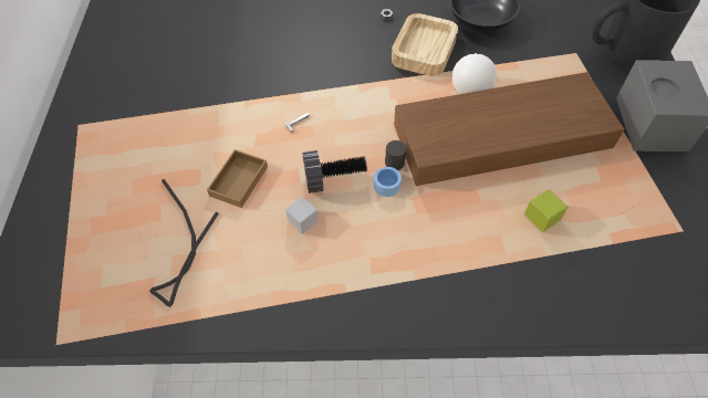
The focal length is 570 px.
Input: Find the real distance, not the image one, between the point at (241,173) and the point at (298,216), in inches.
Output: 4.3
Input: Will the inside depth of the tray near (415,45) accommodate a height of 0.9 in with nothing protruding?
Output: Nope.
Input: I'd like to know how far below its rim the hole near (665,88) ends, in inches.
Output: 0.2
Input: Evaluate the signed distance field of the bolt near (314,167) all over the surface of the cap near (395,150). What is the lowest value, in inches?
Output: 1.1
